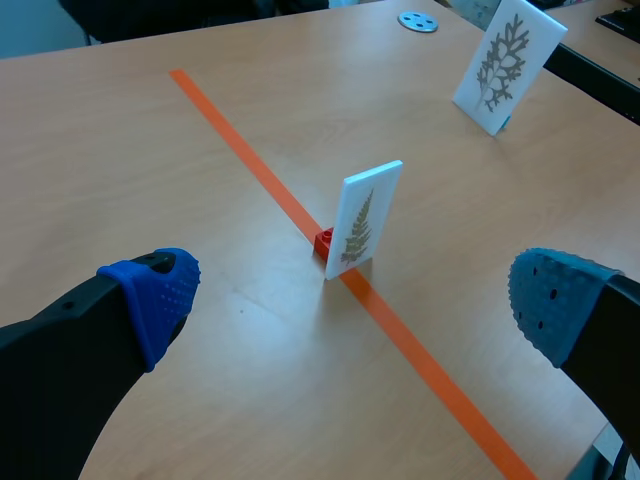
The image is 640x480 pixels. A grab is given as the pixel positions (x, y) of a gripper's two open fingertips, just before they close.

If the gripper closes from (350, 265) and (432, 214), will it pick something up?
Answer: No

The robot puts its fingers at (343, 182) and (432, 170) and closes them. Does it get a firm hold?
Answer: No

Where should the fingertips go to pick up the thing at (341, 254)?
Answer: [[322, 205], [407, 197]]

